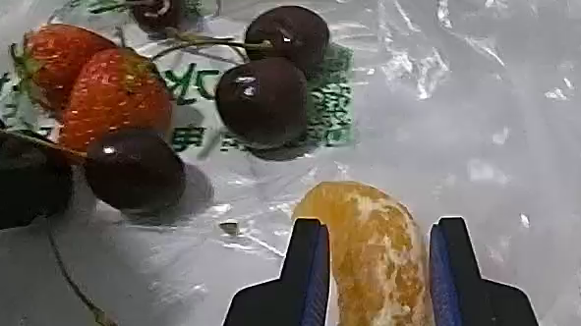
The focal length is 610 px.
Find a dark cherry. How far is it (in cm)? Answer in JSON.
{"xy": [262, 96], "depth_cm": 17.4}
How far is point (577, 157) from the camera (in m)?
0.141
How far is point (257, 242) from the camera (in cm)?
15.8
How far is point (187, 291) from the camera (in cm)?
14.6
